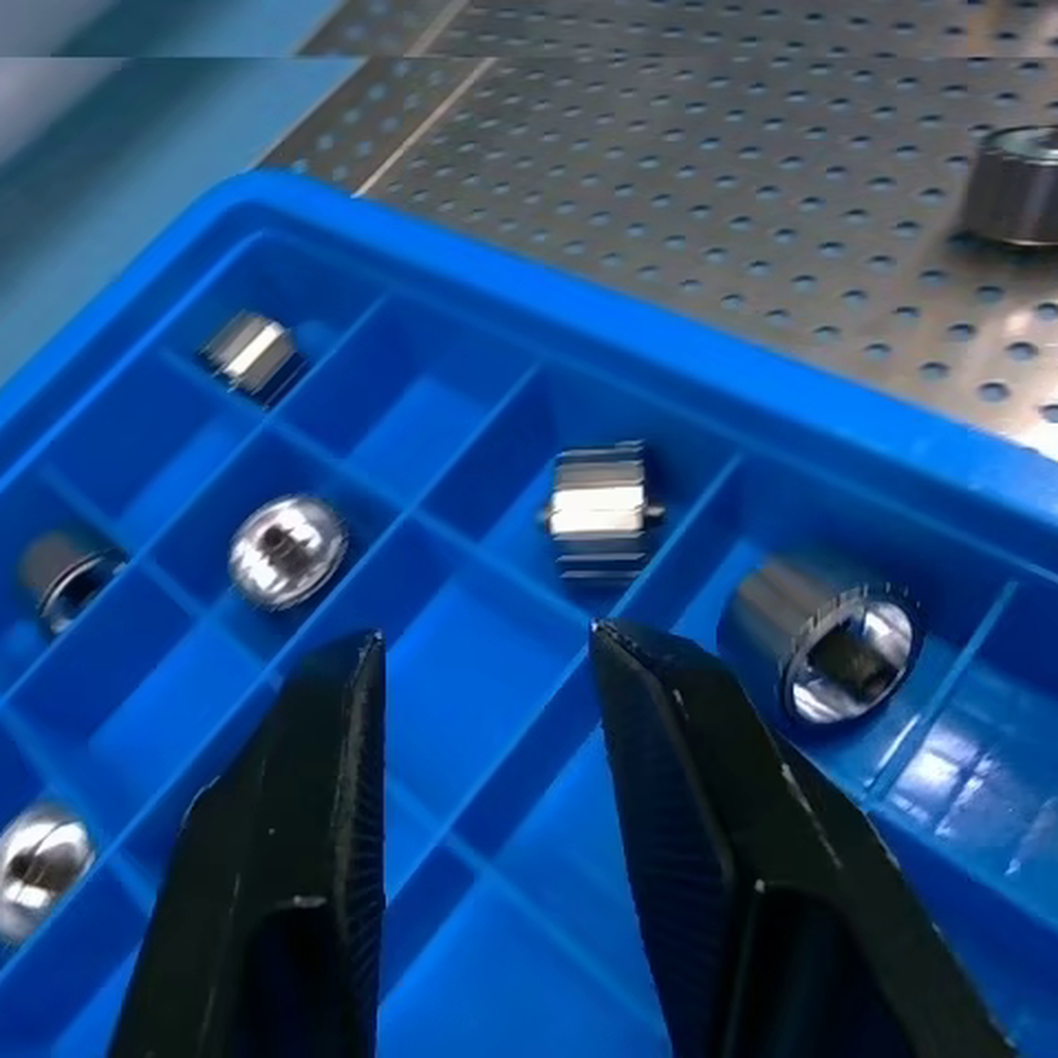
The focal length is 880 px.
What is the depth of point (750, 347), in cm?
18.0
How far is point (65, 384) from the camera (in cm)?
26.0
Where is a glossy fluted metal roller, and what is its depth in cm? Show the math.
Location: (816, 629)
Edge pixels: (735, 596), (902, 680)
Size in pixels = sqrt((902 - 735)**2 + (680 - 596)**2) = 187 px
Physical size ~ 3.7 cm
Distance = focal length * physical size / size in pixels = 880 * 3.7 / 187 = 17.4 cm
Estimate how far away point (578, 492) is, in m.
0.207
